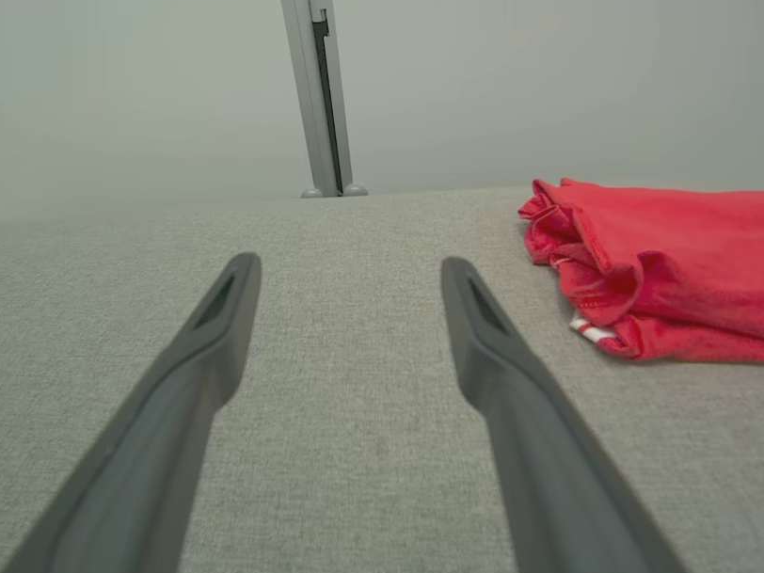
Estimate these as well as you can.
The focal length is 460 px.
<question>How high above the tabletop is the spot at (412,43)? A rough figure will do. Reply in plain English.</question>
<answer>Relative to the tabletop, the height of the spot at (412,43) is 7 cm.</answer>
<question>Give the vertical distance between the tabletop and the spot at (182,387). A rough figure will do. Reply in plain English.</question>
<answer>Relative to the tabletop, the height of the spot at (182,387) is 13 cm.</answer>
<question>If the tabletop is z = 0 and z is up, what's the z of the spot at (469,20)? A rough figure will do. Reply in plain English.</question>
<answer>Relative to the tabletop, the height of the spot at (469,20) is 9 cm.</answer>
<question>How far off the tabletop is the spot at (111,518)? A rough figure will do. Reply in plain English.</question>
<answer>Relative to the tabletop, the height of the spot at (111,518) is 13 cm.</answer>
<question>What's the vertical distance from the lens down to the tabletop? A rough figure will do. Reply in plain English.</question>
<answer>The lens's height over the tabletop is 19 cm.</answer>
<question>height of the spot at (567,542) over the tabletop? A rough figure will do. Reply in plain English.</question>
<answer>The spot at (567,542) is 13 cm above the tabletop.</answer>
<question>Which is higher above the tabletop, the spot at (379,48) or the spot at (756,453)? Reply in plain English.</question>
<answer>The one that's higher is the spot at (379,48).</answer>
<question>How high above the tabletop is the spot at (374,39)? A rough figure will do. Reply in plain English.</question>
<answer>Measured up from the tabletop, the spot at (374,39) is at 8 cm.</answer>
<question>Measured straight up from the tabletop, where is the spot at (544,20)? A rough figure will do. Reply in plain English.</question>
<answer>The spot at (544,20) is 8 cm above the tabletop.</answer>
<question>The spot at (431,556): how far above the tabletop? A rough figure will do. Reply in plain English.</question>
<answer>The spot at (431,556) is 0 cm above the tabletop.</answer>
